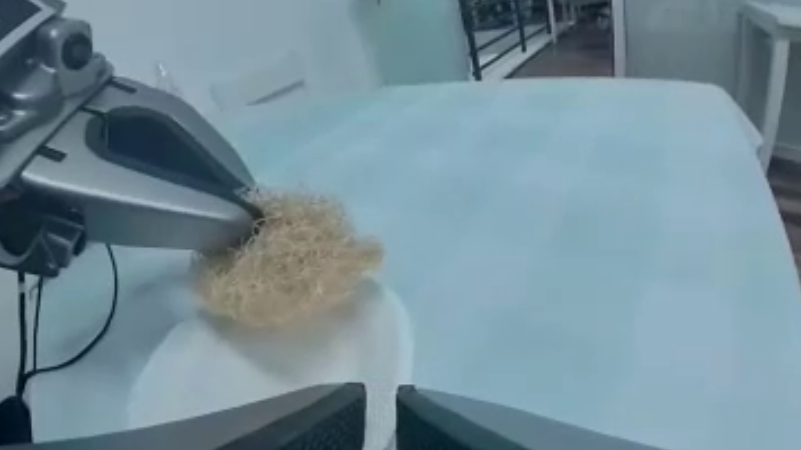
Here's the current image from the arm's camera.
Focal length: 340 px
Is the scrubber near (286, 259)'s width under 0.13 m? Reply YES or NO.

YES

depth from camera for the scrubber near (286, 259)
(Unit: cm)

13.5 cm.

